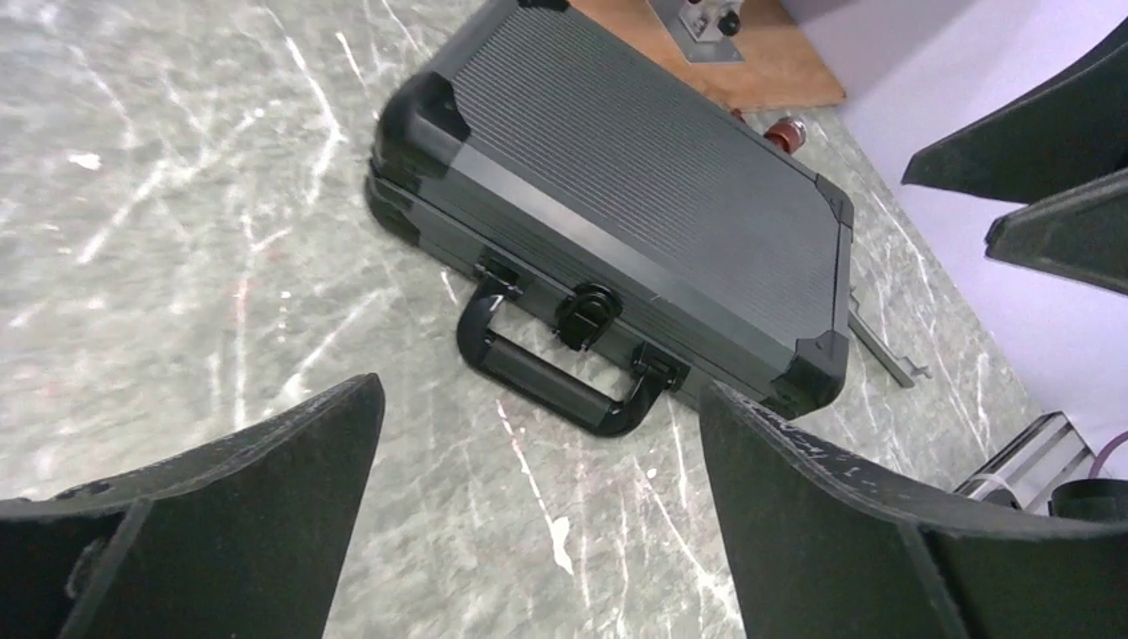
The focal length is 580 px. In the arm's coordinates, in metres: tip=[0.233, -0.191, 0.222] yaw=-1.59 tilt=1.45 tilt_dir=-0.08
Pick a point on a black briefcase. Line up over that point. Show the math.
Black briefcase: pixel (624, 216)
Where the gripper would land: (391, 535)
Offset right in the picture ≈ 0.092 m
Offset up in the picture ≈ 0.174 m
Picture right, in the arm's axes = (cos(yaw), sin(yaw)) = (cos(-1.59), sin(-1.59)) = (-0.019, -1.000)
Picture up, in the arm's axes = (-sin(yaw), cos(yaw)) = (1.000, -0.019)
Move = offset right * picture right + offset up * picture up = 0.092 * (-0.019, -1.000) + 0.174 * (1.000, -0.019) = (0.172, -0.095) m
Goal = tip + move = (0.233, -0.191) + (0.172, -0.095) = (0.405, -0.286) m
Distance to move = sqrt(0.172^2 + (-0.095)^2) = 0.196 m
Already lined up (within 0.02 m)? 0.196 >= 0.02, so no
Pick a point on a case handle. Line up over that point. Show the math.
Case handle: pixel (608, 418)
Where the gripper would land: (391, 535)
Offset right in the picture ≈ 0.122 m
Offset up in the picture ≈ 0.079 m
Picture right, in the arm's axes = (cos(yaw), sin(yaw)) = (cos(-1.59), sin(-1.59)) = (-0.019, -1.000)
Picture up, in the arm's axes = (-sin(yaw), cos(yaw)) = (1.000, -0.019)
Move = offset right * picture right + offset up * picture up = 0.122 * (-0.019, -1.000) + 0.079 * (1.000, -0.019) = (0.077, -0.124) m
Goal = tip + move = (0.233, -0.191) + (0.077, -0.124) = (0.310, -0.315) m
Distance to move = sqrt(0.077^2 + (-0.124)^2) = 0.146 m
Already lined up (within 0.02 m)? 0.146 >= 0.02, so no
